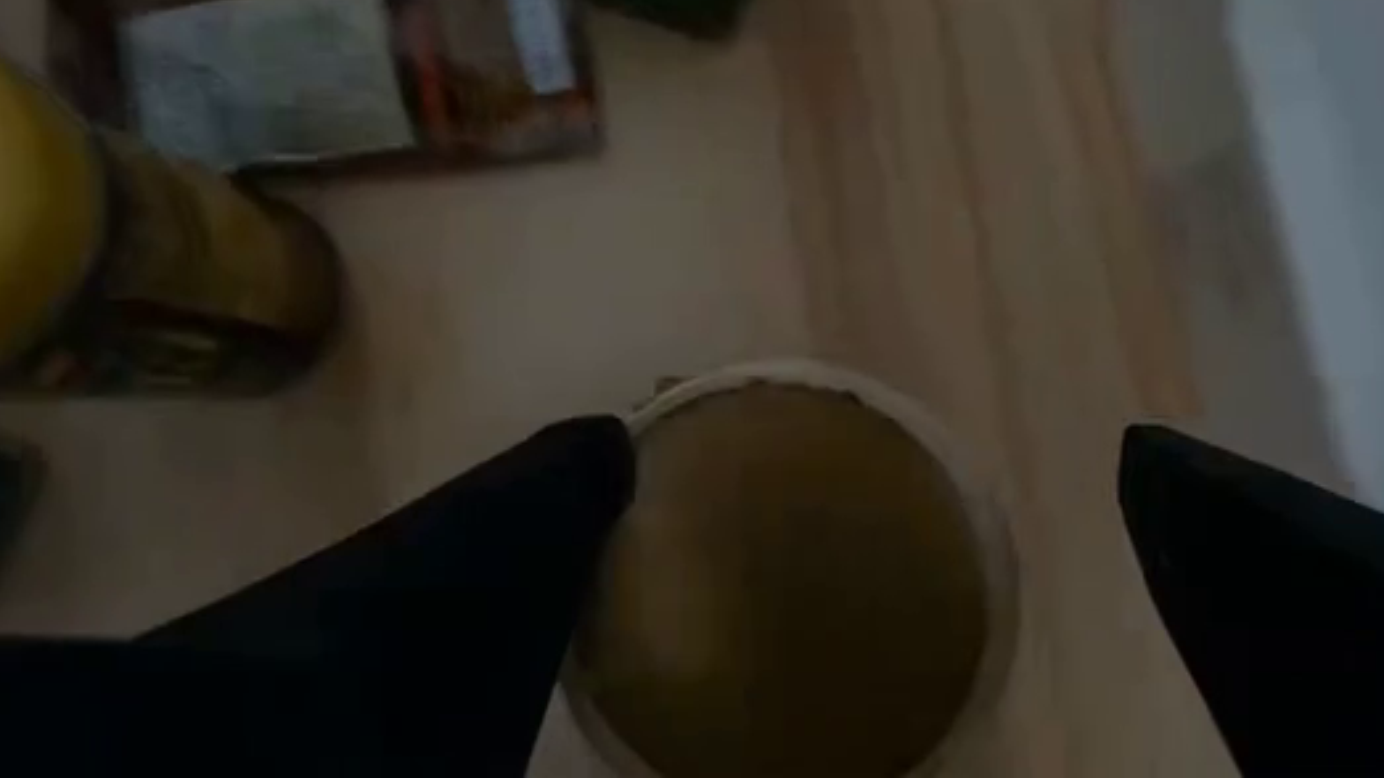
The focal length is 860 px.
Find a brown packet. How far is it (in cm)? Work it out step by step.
Position in the image: (334, 19)
Edge pixels: (49, 50), (578, 2)
Span in pixels = √((578 - 49)² + (50 - 2)²) = 531 px
Physical span ≈ 12.0 cm
Distance = focal length × physical span / span in pixels = 860 × 12.0 / 531 = 19.4 cm
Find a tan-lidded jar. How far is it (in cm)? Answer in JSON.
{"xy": [795, 572], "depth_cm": 10.3}
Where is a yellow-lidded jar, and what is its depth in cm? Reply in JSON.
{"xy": [46, 223], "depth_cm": 10.7}
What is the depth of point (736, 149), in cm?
21.8
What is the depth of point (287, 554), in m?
0.197
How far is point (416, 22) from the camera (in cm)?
19.8
